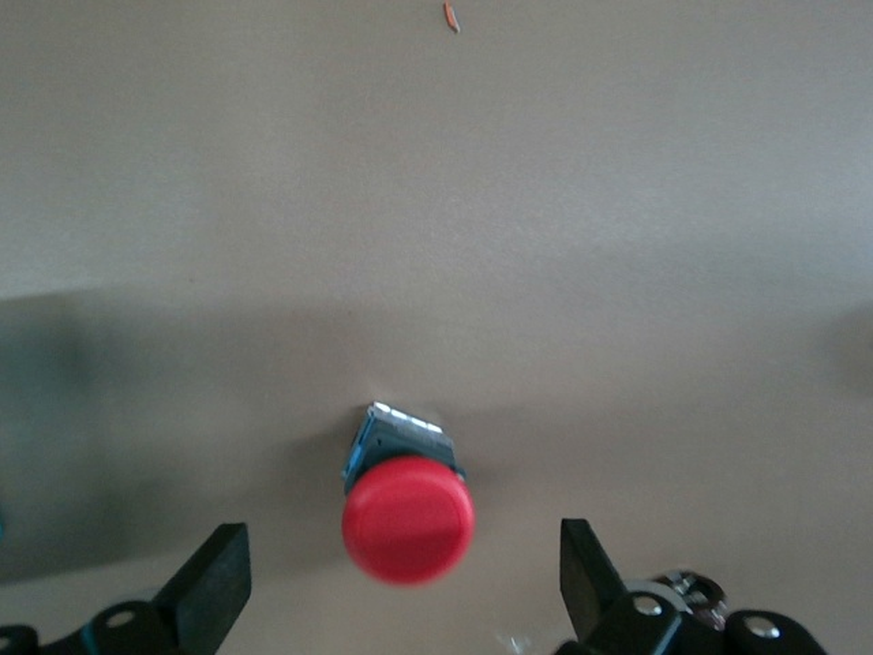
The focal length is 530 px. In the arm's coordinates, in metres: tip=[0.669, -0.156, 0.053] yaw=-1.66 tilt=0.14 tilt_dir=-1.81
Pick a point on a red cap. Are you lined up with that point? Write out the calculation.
Red cap: pixel (408, 519)
Going straight down, the gripper lands at: (407, 533)
Error right in the picture ≈ -0.001 m
Error up in the picture ≈ 0.008 m
Picture right, in the arm's axes = (cos(yaw), sin(yaw)) = (cos(-1.66), sin(-1.66)) = (-0.089, -0.996)
Picture up, in the arm's axes = (-sin(yaw), cos(yaw)) = (0.996, -0.089)
Move = error right × picture right + error up × picture up = -0.001 × (-0.089, -0.996) + 0.008 × (0.996, -0.089) = (0.008, 0.000) m
Goal = tip + move = (0.669, -0.156) + (0.008, 0.000) = (0.677, -0.156) m
Distance to move = √(0.008² + 0.000²) = 0.008 m
Lined up (within 0.02 m)? 0.008 < 0.02, so yes
